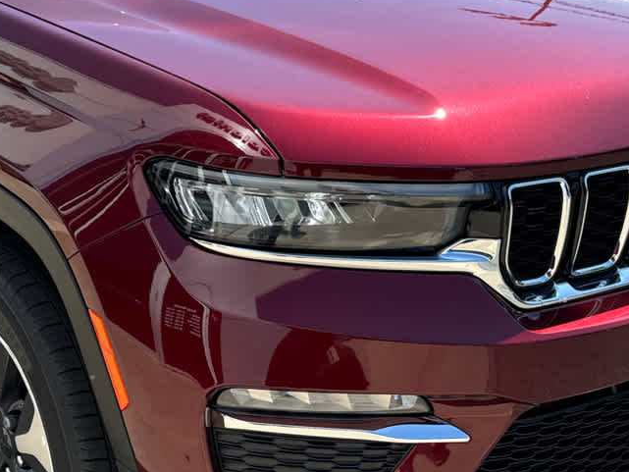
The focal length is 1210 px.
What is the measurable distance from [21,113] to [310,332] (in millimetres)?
735

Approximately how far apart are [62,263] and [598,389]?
92cm

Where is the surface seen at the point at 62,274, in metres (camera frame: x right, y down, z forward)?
(-0.43, 0.07, 2.05)

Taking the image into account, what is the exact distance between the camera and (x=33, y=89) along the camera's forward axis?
2.15 m

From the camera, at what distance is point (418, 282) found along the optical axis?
185 centimetres

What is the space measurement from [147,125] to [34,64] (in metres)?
0.37

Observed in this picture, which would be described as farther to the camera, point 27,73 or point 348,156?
point 27,73

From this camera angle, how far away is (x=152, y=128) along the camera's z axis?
1.91m

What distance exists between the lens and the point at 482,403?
189cm

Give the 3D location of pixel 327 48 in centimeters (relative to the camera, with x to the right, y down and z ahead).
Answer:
(2, -33, 212)

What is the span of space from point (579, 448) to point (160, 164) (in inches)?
34.3

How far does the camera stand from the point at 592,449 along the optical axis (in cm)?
212

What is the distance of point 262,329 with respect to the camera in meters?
1.82

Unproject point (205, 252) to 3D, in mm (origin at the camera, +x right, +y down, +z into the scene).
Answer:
(-166, 25, 1840)

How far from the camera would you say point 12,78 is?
7.25 feet

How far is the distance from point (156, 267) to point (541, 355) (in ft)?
2.02

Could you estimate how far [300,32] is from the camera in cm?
220

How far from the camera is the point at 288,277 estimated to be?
1823mm

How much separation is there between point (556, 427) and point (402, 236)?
0.45 metres

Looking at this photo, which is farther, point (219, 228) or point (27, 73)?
point (27, 73)
